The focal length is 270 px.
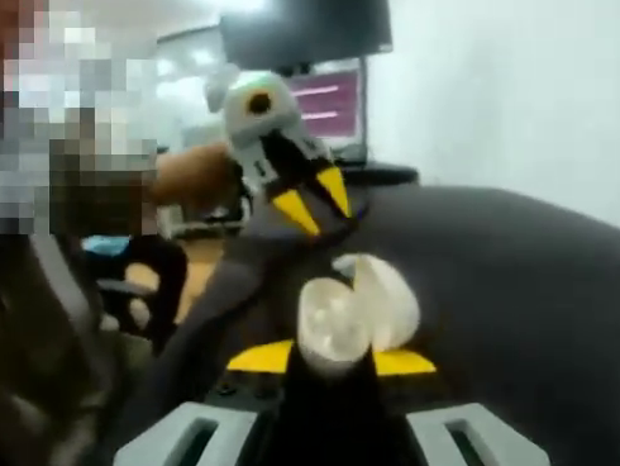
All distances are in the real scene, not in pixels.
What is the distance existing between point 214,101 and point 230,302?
19.3 centimetres

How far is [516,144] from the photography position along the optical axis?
57.2 centimetres

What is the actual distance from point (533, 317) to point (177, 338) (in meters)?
0.23

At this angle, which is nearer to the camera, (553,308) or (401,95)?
(553,308)

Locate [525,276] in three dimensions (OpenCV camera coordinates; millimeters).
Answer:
(187, 41, 177)

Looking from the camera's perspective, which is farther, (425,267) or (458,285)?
(425,267)

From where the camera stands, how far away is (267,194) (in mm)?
235

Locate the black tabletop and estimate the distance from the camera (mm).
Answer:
(534,296), 147 mm

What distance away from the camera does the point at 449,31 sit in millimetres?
725

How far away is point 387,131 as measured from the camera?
5.348 feet

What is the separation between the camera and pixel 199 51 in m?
2.05

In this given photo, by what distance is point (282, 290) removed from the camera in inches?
7.87

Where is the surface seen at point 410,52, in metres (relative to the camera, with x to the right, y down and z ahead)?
(0.507, -0.941, 1.091)

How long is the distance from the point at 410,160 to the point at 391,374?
57.43 inches

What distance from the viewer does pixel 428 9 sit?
31.80 inches

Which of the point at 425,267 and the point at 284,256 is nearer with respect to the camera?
the point at 425,267

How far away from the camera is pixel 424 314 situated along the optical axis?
0.15 meters

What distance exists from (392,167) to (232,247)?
4.168ft

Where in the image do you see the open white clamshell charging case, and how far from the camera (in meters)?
[353,310], 0.110 meters
